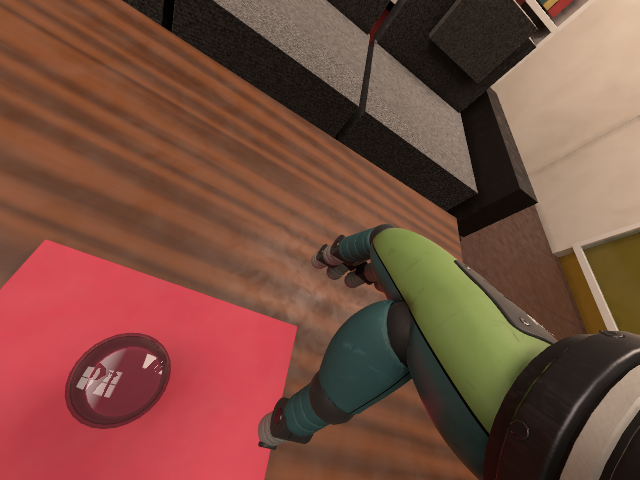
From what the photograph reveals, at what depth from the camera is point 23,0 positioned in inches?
16.32

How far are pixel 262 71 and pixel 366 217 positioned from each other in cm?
71.2

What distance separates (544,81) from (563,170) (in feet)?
3.173

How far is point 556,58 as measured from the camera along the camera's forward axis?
2.172 m

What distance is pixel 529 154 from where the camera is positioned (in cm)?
287.2

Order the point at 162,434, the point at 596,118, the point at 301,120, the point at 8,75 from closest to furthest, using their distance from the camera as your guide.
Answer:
1. the point at 162,434
2. the point at 8,75
3. the point at 301,120
4. the point at 596,118

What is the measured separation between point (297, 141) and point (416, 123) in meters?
0.830

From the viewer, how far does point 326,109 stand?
40.78 inches

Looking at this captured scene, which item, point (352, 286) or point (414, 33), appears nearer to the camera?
point (352, 286)

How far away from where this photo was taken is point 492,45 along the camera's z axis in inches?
49.73

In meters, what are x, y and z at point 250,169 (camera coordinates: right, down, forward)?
(-0.129, -0.131, 0.504)

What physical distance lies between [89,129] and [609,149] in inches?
145.72

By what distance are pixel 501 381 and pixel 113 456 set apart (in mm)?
353

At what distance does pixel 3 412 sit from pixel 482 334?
0.379 meters

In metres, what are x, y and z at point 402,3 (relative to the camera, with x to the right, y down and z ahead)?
(0.384, -1.101, 1.268)

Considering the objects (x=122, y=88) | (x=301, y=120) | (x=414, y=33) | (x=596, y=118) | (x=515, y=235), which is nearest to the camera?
(x=122, y=88)

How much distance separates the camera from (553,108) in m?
2.472

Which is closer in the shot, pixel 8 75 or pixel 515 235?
pixel 8 75

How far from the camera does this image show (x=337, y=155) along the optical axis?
66.1 cm

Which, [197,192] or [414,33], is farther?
[414,33]

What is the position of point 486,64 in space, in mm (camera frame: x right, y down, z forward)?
(811, -855, 1328)

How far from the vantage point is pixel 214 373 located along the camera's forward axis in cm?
32.9

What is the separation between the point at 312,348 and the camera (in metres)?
0.420
